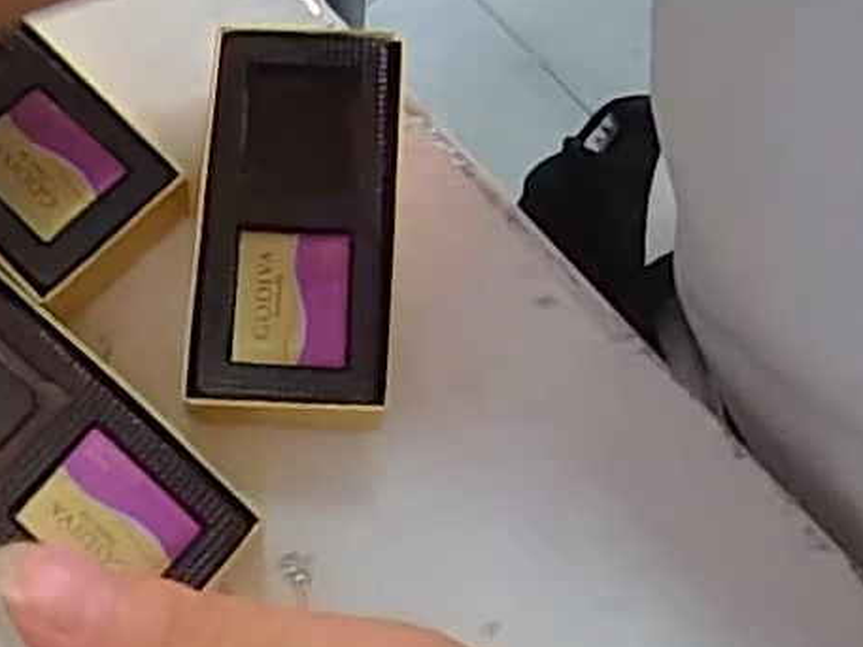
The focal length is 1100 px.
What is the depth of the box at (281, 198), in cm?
32.7
